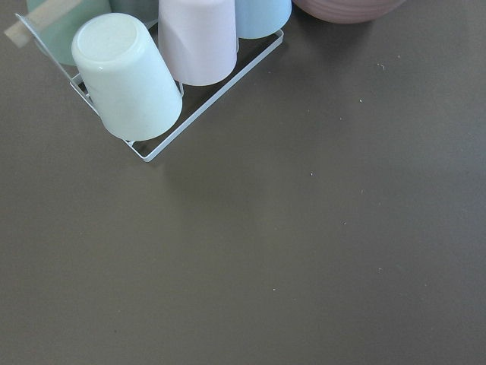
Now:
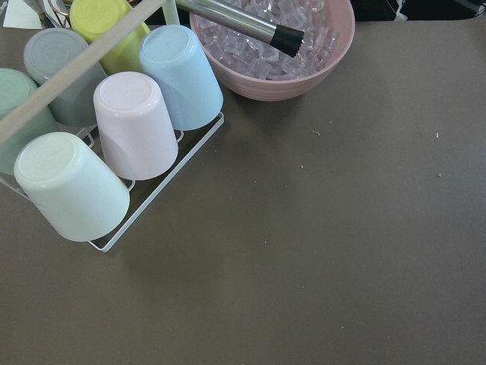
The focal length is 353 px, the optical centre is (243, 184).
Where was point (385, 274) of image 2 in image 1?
[432, 224]
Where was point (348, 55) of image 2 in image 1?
out of view
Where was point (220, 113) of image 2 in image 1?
[280, 31]
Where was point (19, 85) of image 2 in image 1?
out of view
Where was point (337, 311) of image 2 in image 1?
[377, 253]
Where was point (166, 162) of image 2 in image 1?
[223, 71]
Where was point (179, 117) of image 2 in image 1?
[244, 20]
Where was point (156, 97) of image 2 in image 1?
out of view
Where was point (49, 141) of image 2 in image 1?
[111, 20]
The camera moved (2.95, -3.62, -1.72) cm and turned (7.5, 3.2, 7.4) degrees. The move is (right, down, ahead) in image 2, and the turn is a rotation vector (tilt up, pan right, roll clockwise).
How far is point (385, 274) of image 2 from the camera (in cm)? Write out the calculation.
In image 1: (432, 224)
Lens distortion: small
With the camera's turn undone = (432, 224) rotated by (-7.5, -3.2, -7.4) degrees = (417, 246)
Parallax in x = 417 - 385 = 32 px
Pixels from centre = 417 - 243 = 174 px
Depth = (focal length * move right - pixels from centre * move ahead) / parallax = (353 * 2.95 - 174 * (-1.72)) / 32 = (1041.35 - (-299.28)) / 32 = 1340.63 / 32 = 41.9 cm
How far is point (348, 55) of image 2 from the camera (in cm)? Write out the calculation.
In image 1: out of view, so can't triangulate
Depth by eye: about 52.2 cm
